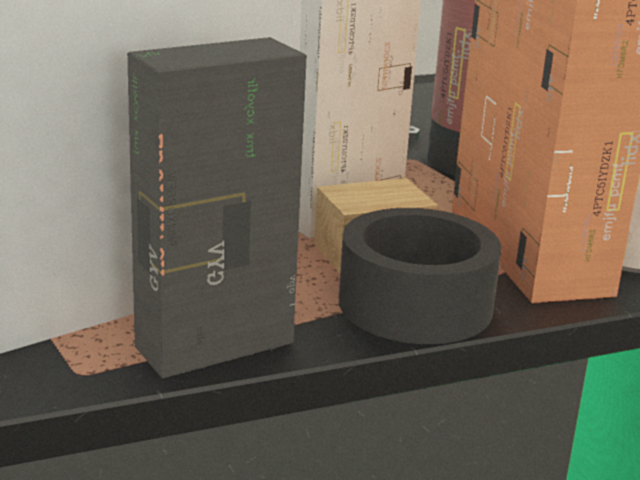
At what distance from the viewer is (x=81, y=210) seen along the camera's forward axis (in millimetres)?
625

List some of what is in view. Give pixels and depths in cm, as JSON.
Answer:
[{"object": "box", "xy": [214, 199], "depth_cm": 58.1}]

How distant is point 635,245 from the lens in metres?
0.755

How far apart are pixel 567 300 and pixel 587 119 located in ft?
0.424

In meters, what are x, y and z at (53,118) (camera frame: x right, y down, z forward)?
(-0.147, -0.067, 0.592)

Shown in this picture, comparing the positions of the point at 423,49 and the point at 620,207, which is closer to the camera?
the point at 620,207

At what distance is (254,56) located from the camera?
0.567 meters

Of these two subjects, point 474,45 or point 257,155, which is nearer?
point 257,155

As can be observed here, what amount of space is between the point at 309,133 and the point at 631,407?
2.648 feet

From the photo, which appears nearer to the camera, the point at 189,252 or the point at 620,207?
the point at 189,252

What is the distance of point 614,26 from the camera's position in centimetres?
64.4

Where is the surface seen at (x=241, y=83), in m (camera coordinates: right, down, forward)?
(-0.041, -0.082, 0.562)

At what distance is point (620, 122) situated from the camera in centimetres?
67.4

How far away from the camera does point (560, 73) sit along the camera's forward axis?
2.157ft

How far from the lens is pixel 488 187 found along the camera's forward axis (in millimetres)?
778

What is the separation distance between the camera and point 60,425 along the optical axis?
1.900 feet

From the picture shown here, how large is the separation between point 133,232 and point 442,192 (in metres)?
0.352

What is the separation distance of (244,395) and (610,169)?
27.5 centimetres
